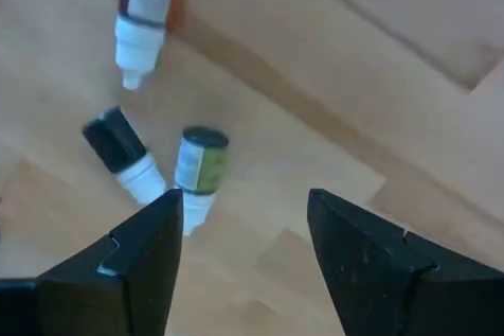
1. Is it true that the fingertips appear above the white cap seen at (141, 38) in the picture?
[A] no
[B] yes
[A]
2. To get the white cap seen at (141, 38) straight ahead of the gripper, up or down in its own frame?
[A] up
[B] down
[A]
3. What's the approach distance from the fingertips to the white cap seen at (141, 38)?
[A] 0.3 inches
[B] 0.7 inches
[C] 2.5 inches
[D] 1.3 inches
[D]
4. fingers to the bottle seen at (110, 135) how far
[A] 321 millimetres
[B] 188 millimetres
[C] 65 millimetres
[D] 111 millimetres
[C]
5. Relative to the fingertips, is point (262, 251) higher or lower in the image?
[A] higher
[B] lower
[B]
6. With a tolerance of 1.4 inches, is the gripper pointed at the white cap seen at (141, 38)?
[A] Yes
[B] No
[B]
